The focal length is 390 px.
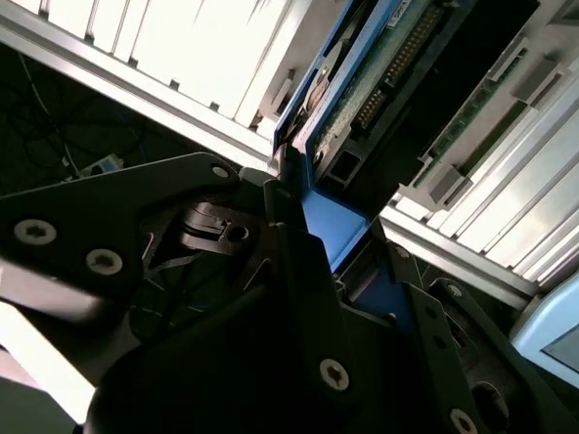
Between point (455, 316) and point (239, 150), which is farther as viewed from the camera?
point (239, 150)

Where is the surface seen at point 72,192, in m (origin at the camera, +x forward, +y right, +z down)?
(0.078, -0.044, -0.005)

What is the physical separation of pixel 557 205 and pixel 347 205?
0.364 meters

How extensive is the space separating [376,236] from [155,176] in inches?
2.99

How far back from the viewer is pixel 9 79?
115.1cm

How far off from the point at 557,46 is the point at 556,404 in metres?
0.321

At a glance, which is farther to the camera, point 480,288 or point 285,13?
point 480,288

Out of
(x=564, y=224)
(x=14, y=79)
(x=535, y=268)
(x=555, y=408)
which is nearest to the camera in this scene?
(x=555, y=408)

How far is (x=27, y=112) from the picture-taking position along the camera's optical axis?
119.6 cm

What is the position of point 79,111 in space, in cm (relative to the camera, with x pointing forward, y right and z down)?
(119.1, -65.4, -32.8)

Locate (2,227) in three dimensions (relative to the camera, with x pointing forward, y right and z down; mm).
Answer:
(64, -48, 2)

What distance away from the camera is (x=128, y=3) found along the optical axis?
314 millimetres

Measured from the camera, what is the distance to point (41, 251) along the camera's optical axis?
0.064 meters

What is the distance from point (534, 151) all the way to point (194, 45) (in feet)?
1.069

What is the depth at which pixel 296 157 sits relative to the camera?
0.151 m

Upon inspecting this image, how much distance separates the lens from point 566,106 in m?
0.341

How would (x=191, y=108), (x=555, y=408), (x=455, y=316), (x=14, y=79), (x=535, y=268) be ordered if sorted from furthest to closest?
(x=14, y=79), (x=535, y=268), (x=191, y=108), (x=455, y=316), (x=555, y=408)

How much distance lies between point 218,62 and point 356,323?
30.2 cm

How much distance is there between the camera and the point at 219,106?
35.6 centimetres

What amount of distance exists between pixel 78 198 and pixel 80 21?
32.2cm

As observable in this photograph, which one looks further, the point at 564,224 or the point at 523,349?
the point at 523,349

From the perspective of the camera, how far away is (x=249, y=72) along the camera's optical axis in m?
0.338

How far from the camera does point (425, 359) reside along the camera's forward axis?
0.262 feet
